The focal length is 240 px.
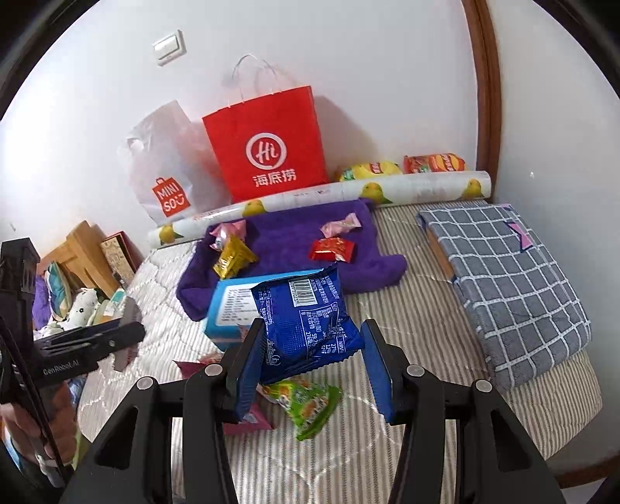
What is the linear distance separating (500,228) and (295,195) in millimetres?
414

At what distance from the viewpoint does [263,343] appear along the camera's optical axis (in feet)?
0.340

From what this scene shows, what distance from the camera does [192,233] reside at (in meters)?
0.518

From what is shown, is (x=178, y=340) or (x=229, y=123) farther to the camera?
(x=229, y=123)

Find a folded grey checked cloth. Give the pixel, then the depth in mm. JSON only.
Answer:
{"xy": [512, 279], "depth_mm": 265}

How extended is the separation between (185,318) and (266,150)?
0.364 metres

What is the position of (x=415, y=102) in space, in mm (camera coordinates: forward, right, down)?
(467, 257, -412)

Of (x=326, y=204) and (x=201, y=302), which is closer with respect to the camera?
(x=201, y=302)

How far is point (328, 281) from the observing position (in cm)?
13.1

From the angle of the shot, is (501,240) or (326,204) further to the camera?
(326,204)

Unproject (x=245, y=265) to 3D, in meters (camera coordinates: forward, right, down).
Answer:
(0.409, -0.123, 0.003)

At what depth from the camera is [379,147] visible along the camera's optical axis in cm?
55.8

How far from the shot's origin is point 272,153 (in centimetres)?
45.4

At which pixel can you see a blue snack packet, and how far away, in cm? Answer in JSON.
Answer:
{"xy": [306, 326], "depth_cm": 10.9}

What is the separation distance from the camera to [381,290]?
1.111 feet

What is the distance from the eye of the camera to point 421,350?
25.9 centimetres

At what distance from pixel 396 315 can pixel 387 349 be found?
0.232 meters

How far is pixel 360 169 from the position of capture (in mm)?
532

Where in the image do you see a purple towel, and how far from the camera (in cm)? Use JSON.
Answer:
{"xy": [295, 248], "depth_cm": 44.2}

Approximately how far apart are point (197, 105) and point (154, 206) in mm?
287
